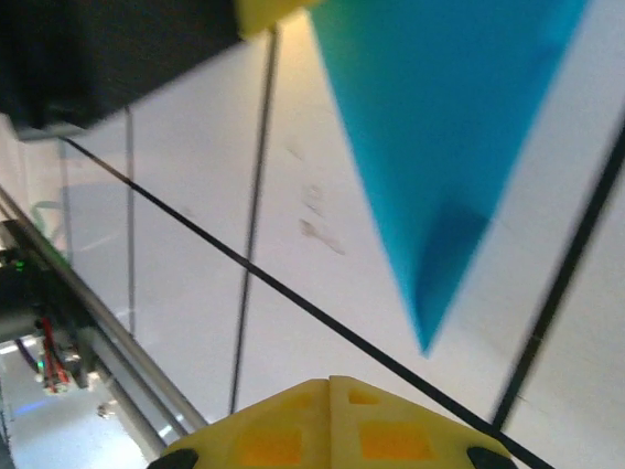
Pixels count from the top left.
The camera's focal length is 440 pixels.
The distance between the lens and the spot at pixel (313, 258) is 141 mm.
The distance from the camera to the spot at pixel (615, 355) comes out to 85 mm.
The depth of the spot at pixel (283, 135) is 140 mm.
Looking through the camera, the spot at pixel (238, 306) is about 177 mm away.
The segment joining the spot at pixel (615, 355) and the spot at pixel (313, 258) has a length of 84 mm.
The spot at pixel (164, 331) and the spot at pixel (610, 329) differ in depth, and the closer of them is the spot at pixel (610, 329).
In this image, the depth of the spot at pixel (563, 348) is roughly 92 mm.
